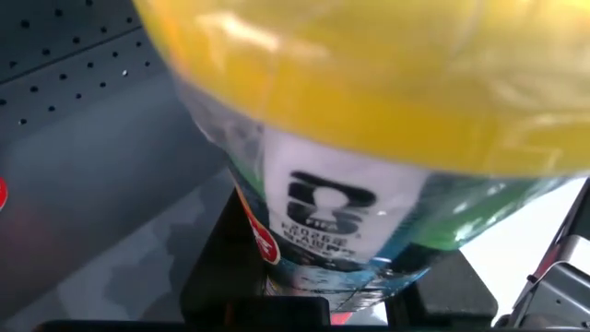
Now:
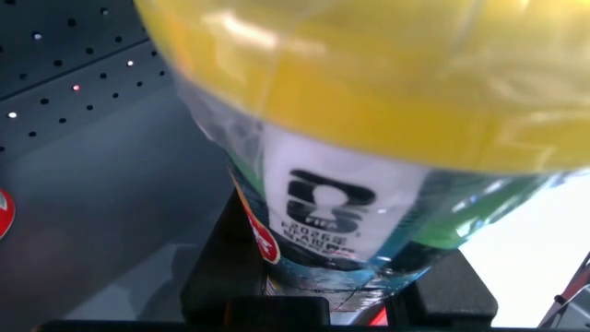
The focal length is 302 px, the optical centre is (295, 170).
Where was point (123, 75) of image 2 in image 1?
[110, 64]
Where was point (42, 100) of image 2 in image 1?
[32, 88]
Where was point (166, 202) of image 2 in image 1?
[152, 184]
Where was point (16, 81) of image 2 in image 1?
[5, 69]
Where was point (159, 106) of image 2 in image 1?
[145, 95]
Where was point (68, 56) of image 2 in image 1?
[56, 45]
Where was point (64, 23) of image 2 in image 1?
[51, 13]
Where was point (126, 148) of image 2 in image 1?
[114, 135]
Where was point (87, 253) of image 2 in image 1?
[75, 231]
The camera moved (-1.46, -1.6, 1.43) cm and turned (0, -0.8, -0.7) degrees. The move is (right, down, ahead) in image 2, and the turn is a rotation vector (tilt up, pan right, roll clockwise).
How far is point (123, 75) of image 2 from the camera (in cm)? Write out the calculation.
In image 1: (110, 64)
Lens distortion: small
Without the rotation = (110, 64) rotated by (0, 0.8, 0.7) degrees = (117, 63)
Parallax in y = 63 - 75 = -12 px
Pixels from centre = 63 - 170 = -107 px
Depth = (focal length * move down - pixels from centre * move ahead) / parallax = (302 * (-1.6) - (-107) * 1.43) / (-12) = (-483.2 - (-153.01)) / (-12) = -330.19 / (-12) = 27.5 cm
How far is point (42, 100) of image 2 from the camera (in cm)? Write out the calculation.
In image 1: (32, 88)
Lens distortion: small
Without the rotation = (32, 88) rotated by (0, 0.8, 0.7) degrees = (40, 86)
Parallax in y = 86 - 100 = -14 px
Pixels from centre = 86 - 170 = -84 px
Depth = (focal length * move down - pixels from centre * move ahead) / parallax = (302 * (-1.6) - (-84) * 1.43) / (-14) = (-483.2 - (-120.12)) / (-14) = -363.08 / (-14) = 25.9 cm
